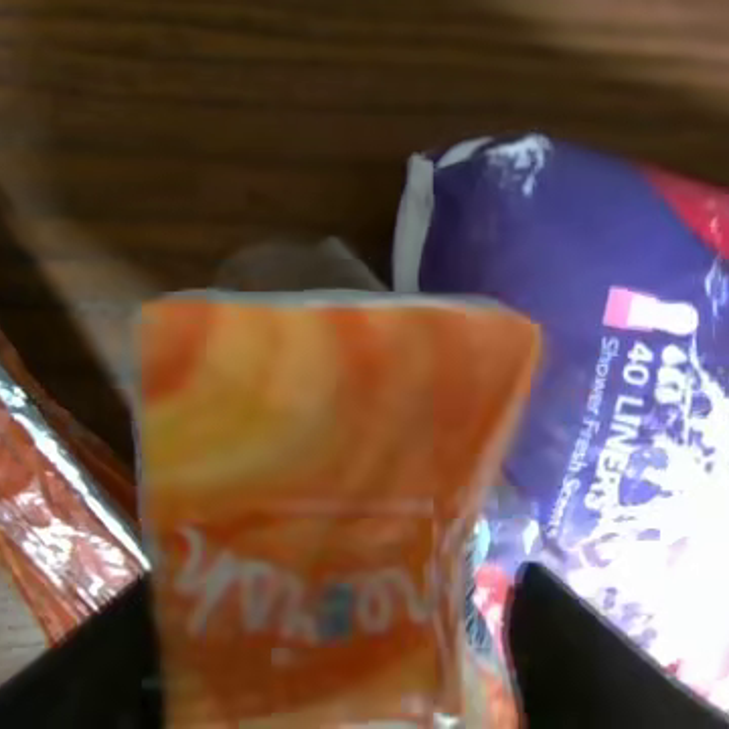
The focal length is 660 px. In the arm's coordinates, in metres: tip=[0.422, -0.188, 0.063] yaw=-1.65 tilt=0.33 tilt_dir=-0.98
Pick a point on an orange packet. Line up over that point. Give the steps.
Orange packet: pixel (327, 487)
Where the gripper would land: (333, 597)
Error right in the picture ~ -0.005 m
Error up in the picture ~ 0.025 m
Picture right, in the arm's axes = (cos(yaw), sin(yaw)) = (cos(-1.65), sin(-1.65)) = (-0.079, -0.997)
Picture up, in the arm's axes = (-sin(yaw), cos(yaw)) = (0.997, -0.079)
Move = error right * picture right + error up * picture up = -0.005 * (-0.079, -0.997) + 0.025 * (0.997, -0.079) = (0.025, 0.003) m
Target = tip + move = (0.422, -0.188) + (0.025, 0.003) = (0.447, -0.185) m
Length of the move = sqrt(0.025**2 + 0.003**2) = 0.025 m
Lined up to begin with (within 0.02 m)? 0.025 >= 0.02, so no
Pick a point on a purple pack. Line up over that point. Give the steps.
Purple pack: pixel (701, 408)
Where the gripper would land: (333, 597)
Error right in the picture ~ 0.062 m
Error up in the picture ~ 0.024 m
Picture right, in the arm's axes = (cos(yaw), sin(yaw)) = (cos(-1.65), sin(-1.65)) = (-0.079, -0.997)
Picture up, in the arm's axes = (-sin(yaw), cos(yaw)) = (0.997, -0.079)
Move = error right * picture right + error up * picture up = 0.062 * (-0.079, -0.997) + 0.024 * (0.997, -0.079) = (0.019, -0.064) m
Target = tip + move = (0.422, -0.188) + (0.019, -0.064) = (0.441, -0.252) m
Length of the move = sqrt(0.019**2 + (-0.064)**2) = 0.067 m
Lined up to begin with (within 0.02 m)? 0.067 >= 0.02, so no
